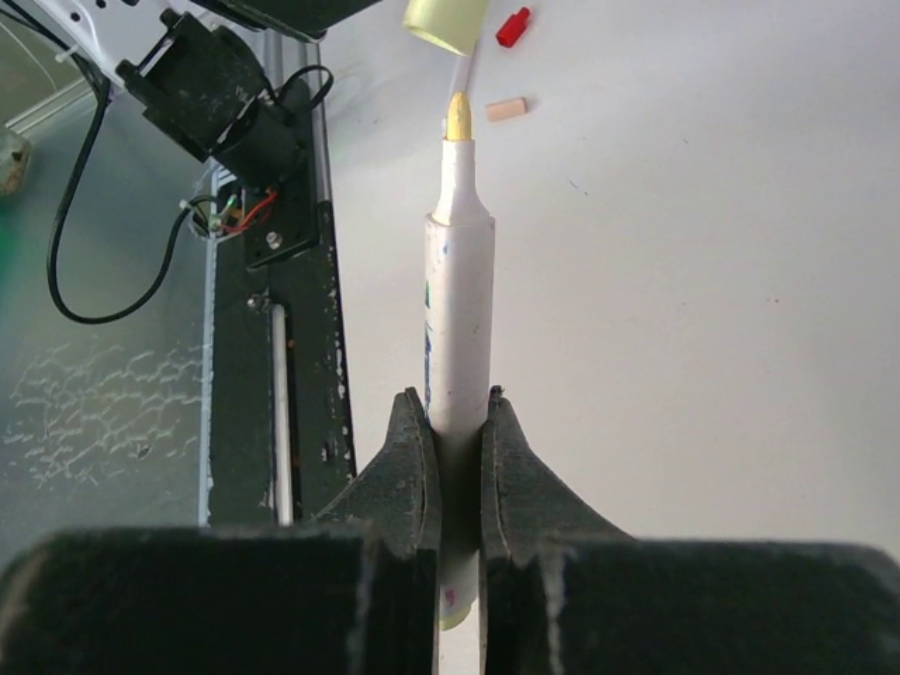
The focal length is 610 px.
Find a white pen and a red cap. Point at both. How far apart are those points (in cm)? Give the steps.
White pen: pixel (459, 225), depth: about 9.9 cm
Red cap: pixel (512, 28), depth: about 49.3 cm
Gap in the image plane: about 23.7 cm
Depth gap = 49.3 - 9.9 = 39.4 cm
Total distance = sqrt(gap in the image plane^2 + depth gap^2) = sqrt(23.7^2 + 39.4^2) = 46.0 cm
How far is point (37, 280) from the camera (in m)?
0.641
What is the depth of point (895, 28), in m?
0.372
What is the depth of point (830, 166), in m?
0.355
